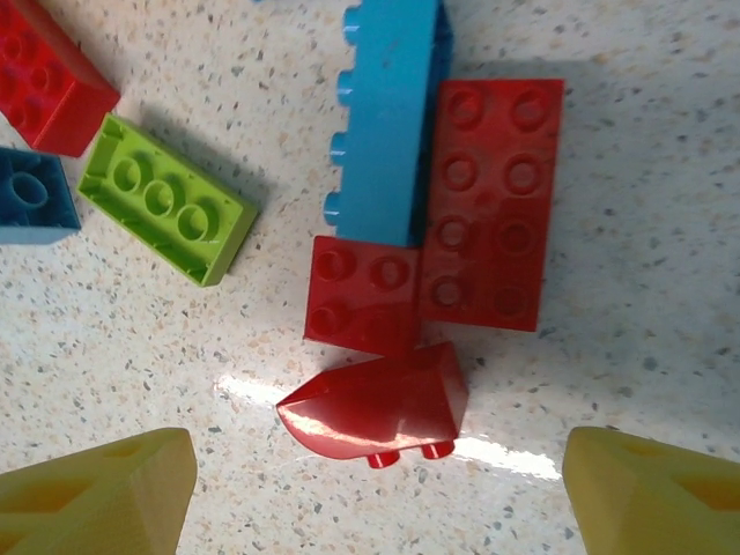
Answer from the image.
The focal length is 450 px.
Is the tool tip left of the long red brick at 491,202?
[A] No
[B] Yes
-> [B]
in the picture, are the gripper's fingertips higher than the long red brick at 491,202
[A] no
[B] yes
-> [A]
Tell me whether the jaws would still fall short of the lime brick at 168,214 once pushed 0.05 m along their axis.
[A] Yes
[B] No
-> [A]
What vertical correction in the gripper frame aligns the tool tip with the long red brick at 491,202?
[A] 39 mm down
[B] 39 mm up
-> [B]
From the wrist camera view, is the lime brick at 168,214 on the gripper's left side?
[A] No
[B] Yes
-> [B]
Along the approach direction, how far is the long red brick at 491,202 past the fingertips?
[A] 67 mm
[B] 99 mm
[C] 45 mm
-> [C]
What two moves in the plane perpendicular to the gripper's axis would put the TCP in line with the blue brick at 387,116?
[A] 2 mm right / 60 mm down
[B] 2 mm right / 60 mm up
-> [B]
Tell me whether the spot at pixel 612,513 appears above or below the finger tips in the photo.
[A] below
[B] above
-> [A]
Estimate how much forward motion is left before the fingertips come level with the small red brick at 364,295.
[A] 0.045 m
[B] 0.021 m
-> [A]
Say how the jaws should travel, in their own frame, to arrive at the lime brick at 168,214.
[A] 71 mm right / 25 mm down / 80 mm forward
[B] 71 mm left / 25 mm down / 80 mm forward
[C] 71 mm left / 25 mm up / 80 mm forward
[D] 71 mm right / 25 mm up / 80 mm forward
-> [C]
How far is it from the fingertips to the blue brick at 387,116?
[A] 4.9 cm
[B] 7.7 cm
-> [B]
